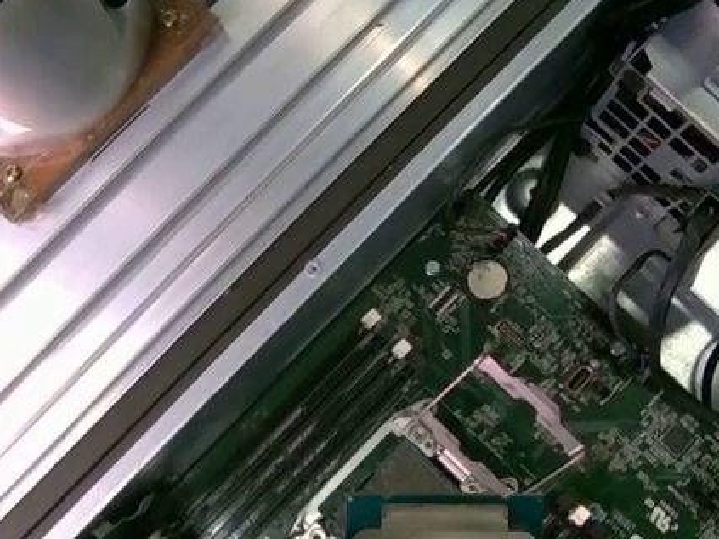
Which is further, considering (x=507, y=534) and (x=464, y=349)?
(x=464, y=349)

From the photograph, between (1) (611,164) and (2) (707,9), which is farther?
(1) (611,164)

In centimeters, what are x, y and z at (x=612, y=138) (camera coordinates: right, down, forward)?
(12.5, -6.5, 32.7)

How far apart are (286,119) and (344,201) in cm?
19.5

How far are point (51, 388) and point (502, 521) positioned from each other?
293 millimetres

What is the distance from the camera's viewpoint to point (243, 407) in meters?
0.331

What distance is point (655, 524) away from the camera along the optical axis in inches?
12.35

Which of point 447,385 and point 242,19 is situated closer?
point 447,385

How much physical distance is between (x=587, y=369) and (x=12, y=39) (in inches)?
12.00

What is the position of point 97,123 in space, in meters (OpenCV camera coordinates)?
(-0.138, -0.077, 0.368)

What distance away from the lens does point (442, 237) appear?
342 millimetres

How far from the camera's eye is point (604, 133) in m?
0.332

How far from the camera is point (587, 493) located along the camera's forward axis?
1.045ft

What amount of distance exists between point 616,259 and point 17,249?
0.324 m

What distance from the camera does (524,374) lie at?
329 mm

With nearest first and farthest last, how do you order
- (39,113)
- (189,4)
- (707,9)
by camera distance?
(707,9) < (39,113) < (189,4)

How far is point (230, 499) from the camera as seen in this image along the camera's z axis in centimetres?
33.2

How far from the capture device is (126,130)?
380 millimetres

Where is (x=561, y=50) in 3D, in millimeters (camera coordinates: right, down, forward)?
(63, -68, 207)

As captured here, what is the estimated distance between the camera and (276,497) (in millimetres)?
330

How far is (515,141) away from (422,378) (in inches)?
5.40

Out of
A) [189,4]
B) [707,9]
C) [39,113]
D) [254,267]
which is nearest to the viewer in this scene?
[254,267]

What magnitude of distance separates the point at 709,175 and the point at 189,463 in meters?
0.277
